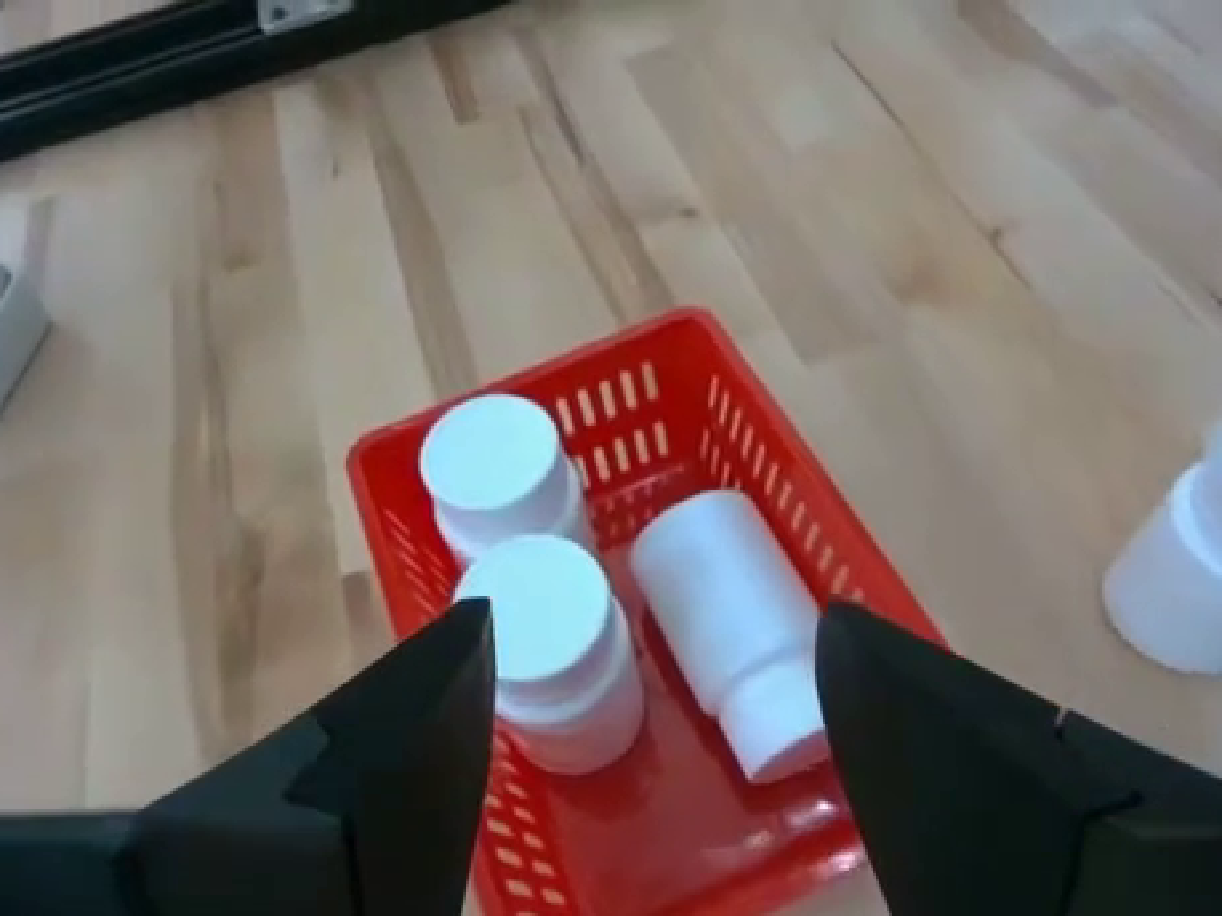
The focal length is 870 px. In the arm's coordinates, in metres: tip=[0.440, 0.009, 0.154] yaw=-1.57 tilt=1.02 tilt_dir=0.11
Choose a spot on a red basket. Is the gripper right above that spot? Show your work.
Red basket: pixel (645, 853)
Going straight down, the gripper lands at: (719, 897)
Offset right in the image ≈ -0.018 m
Offset up in the image ≈ 0.011 m
Image right, in the arm's axes = (cos(yaw), sin(yaw)) = (cos(-1.57), sin(-1.57)) = (0.001, -1.000)
Image up, in the arm's axes = (-sin(yaw), cos(yaw)) = (1.000, 0.001)
Move = offset right · image right + offset up · image up = -0.018 · (0.001, -1.000) + 0.011 · (1.000, 0.001) = (0.011, 0.018) m
Target = tip + move = (0.440, 0.009) + (0.011, 0.018) = (0.451, 0.027) m
Length of the move = √(0.011² + 0.018²) = 0.021 m
Lined up (within 0.02 m)? 0.021 ≥ 0.02, so no
